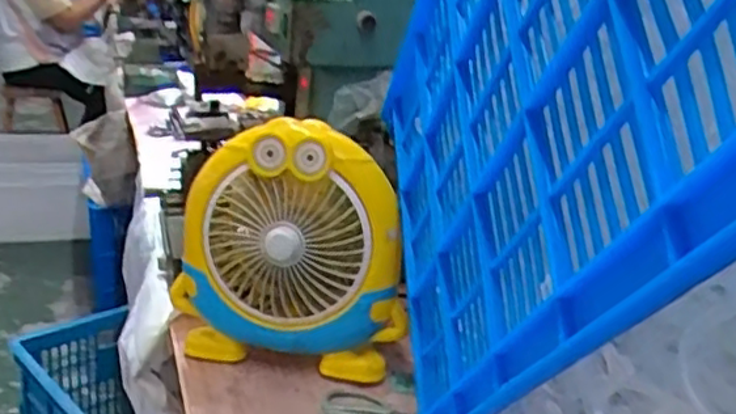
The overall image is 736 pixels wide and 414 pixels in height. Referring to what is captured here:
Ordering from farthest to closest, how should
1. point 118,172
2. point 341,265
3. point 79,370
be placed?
point 118,172
point 79,370
point 341,265

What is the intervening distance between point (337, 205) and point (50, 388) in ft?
2.839

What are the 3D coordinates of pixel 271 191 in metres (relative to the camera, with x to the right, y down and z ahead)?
(-0.110, -0.017, 0.870)

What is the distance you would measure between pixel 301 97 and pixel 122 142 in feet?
3.367

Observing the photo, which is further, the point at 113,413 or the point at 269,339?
the point at 113,413

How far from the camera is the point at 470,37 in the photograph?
0.579m

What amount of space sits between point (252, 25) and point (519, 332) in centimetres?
78.3

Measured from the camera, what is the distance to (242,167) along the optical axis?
32.68 inches

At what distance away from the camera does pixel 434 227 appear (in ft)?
2.267

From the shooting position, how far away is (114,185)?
2105 millimetres

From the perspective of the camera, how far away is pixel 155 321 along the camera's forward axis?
1.004 m

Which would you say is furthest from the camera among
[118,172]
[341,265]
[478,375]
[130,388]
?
[118,172]

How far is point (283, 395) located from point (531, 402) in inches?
14.92

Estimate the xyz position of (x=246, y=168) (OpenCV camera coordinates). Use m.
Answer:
(-0.132, -0.042, 0.833)

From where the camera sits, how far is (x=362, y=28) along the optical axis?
0.960m

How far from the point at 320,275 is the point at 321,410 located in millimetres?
146

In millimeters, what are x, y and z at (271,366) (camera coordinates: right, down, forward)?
(-111, 183, 880)

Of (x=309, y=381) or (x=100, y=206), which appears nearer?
(x=309, y=381)

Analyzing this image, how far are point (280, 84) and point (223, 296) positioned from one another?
467mm

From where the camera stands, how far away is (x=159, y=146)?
180.2cm

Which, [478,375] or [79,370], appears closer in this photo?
[478,375]

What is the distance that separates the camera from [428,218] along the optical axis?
0.711m

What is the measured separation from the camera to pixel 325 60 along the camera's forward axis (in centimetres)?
99.4
